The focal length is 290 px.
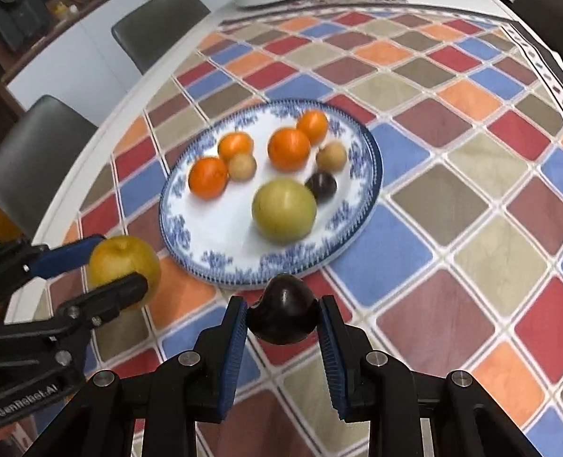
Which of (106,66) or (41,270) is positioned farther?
(106,66)

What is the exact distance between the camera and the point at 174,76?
48.1cm

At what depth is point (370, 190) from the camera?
222mm

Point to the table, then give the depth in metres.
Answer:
(442, 194), 0.219 metres

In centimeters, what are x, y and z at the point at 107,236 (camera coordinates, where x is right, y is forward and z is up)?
(-20.6, 30.1, -1.0)

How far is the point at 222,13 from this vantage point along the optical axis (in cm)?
66.2

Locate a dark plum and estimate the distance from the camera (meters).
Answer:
(283, 314), 0.103 meters

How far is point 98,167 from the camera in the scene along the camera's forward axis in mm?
388

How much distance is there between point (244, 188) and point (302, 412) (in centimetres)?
19.9

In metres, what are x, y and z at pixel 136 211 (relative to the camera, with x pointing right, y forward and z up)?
(-0.167, 0.306, 0.019)

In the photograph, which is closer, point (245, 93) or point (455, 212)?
point (455, 212)

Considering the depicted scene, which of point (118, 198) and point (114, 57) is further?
point (114, 57)

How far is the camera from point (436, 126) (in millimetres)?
257

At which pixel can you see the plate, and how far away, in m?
[348, 232], 0.210 m

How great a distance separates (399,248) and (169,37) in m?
0.922

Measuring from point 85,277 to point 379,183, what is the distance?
12.84 inches

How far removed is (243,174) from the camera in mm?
264

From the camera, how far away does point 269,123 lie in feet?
1.010

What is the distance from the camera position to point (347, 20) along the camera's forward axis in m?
0.436

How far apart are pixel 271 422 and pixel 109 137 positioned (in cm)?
49.5
